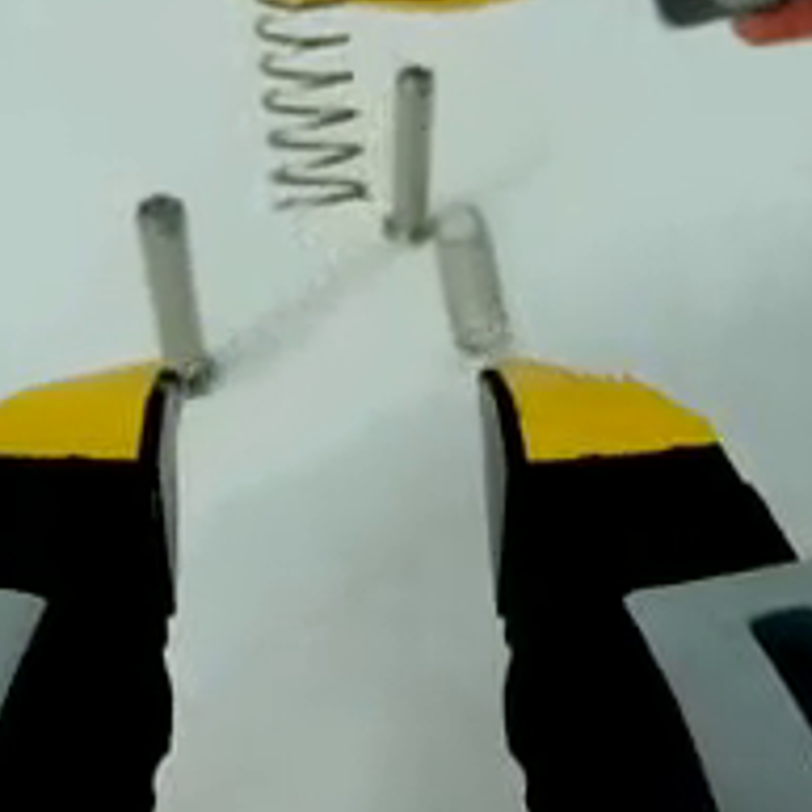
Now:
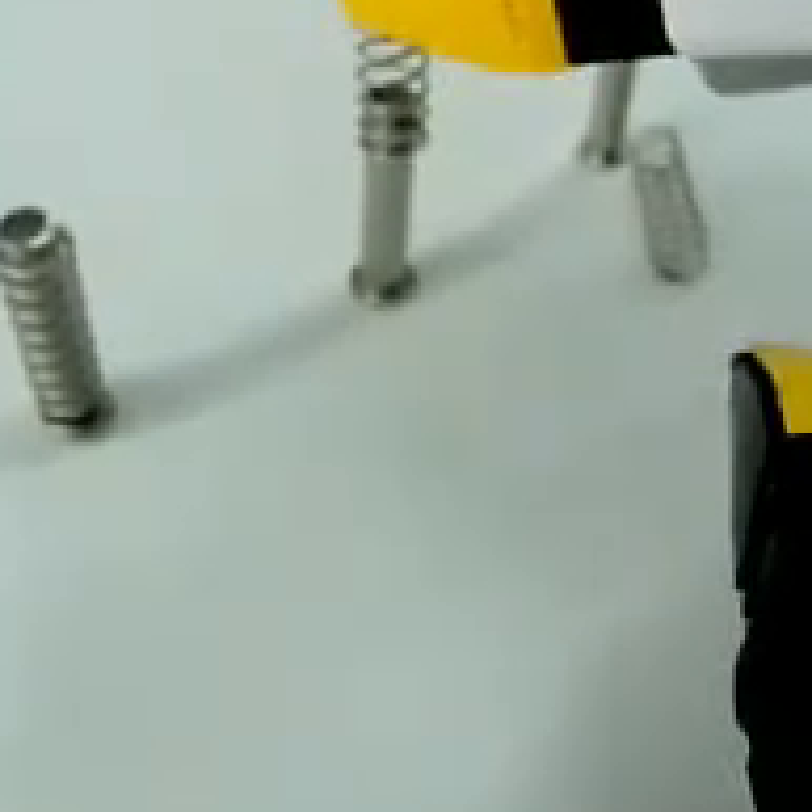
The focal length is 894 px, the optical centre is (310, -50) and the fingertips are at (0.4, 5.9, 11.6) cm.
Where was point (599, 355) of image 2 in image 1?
[400, 433]
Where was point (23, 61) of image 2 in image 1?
out of view
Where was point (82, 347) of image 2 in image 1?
out of view
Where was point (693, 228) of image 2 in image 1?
[495, 301]
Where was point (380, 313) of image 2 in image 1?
[185, 405]
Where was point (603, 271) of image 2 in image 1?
[407, 349]
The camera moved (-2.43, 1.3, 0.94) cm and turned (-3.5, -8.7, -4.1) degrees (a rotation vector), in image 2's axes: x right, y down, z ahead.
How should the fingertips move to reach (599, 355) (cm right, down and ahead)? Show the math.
Same point in image 1: (400, 433)
Lens distortion: too large to triangulate
Depth: about 18.9 cm
Right of the camera: about 6.9 cm
Down from the camera: about 9.6 cm
Offset = (right, down, depth) - fingertips = (6.9, 9.6, 18.9) - (0.4, 5.9, 11.6) = (6.5, 3.7, 7.3) cm
Would the fingertips close on that exact spot? no
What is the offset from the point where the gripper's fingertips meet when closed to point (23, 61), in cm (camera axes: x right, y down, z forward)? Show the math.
Same point in image 1: out of view, so can't triangulate
Depth: about 31.7 cm
Right of the camera: about -10.6 cm
Down from the camera: about 4.1 cm
Offset = (right, down, depth) - fingertips = (-10.6, 4.1, 31.7) - (0.4, 5.9, 11.6) = (-11.0, -1.8, 20.1) cm
Would the fingertips close on that exact spot? no
